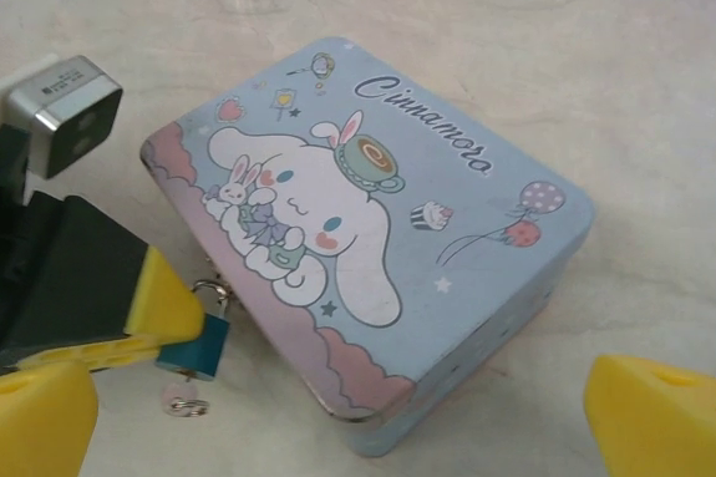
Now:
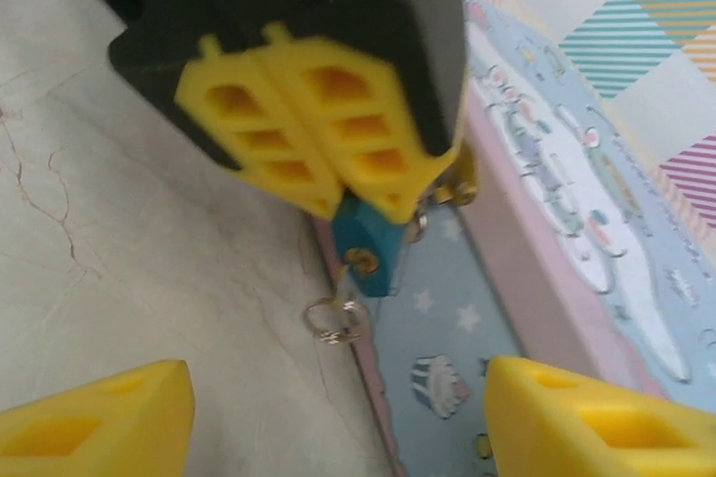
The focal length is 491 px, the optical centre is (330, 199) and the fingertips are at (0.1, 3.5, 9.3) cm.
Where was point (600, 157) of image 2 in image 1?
[356, 144]
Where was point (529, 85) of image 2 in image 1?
[279, 138]
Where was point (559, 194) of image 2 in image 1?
[286, 239]
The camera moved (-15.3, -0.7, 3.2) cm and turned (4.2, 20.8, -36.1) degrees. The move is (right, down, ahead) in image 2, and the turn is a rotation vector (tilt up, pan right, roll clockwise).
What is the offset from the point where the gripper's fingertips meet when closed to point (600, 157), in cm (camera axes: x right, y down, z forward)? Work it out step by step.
Match in image 1: (356, 144)
Lens distortion: small
Corrected for the turn = (356, 144) rotated by (-4.2, -20.8, 36.1) degrees = (203, 148)
Disparity in x = 203 − 600 = -397 px
Pixels from centre = 203 − 330 = -127 px
Depth = (focal length × move right − pixels from centre × move ahead) / disparity = (491 × (-15.3) − (-127) × 3.2) / (-397) = (-7512.3 − (-406.4)) / (-397) = -7105.9 / (-397) = 17.9 cm
Right of the camera ≈ 10.0 cm
Down from the camera ≈ -1.6 cm
Offset = (right, down, depth) − fingertips = (10.0, -1.6, 17.9) − (0.1, 3.5, 9.3) = (9.9, -5.1, 8.6) cm
Between the fingers? no
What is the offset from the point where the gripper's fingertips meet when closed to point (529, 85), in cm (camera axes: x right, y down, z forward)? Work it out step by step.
Match in image 1: (279, 138)
Lens distortion: small
Corrected for the turn = (279, 138) rotated by (-4.2, -20.8, 36.1) degrees = (138, 91)
Disparity in x = 138 − 529 = -391 px
Pixels from centre = 138 − 330 = -192 px
Depth = (focal length × move right − pixels from centre × move ahead) / disparity = (491 × (-15.3) − (-192) × 3.2) / (-391) = (-7512.3 − (-614.4)) / (-391) = -6897.9 / (-391) = 17.6 cm
Right of the camera = (x − centre x) × depth / focal length = (529 − 330) × 17.6 / 491 = 7.1 cm
Down from the camera = (y − centre y) × depth / focal length = (85 − 199) × 17.6 / 491 = -4.1 cm
Offset = (right, down, depth) − fingertips = (7.1, -4.1, 17.6) − (0.1, 3.5, 9.3) = (7.0, -7.6, 8.3) cm
Between the fingers? no
